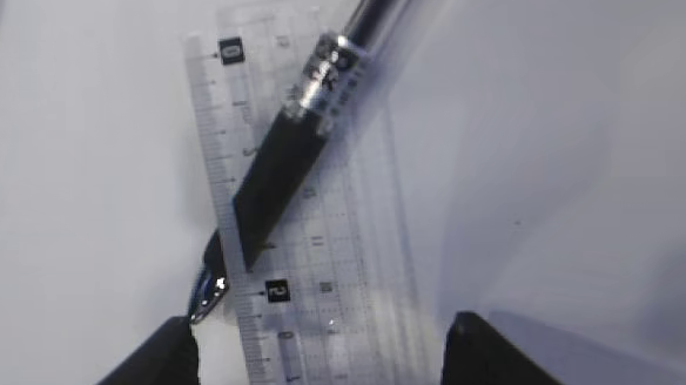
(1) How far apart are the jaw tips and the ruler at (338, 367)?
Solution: 1.3 centimetres
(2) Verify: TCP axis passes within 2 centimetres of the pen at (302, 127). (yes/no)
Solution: No
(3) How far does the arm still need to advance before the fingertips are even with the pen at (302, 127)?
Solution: 1.3 centimetres
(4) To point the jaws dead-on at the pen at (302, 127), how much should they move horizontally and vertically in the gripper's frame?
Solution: Left 0.2 centimetres, up 4.0 centimetres
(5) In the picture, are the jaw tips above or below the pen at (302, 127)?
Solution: Below
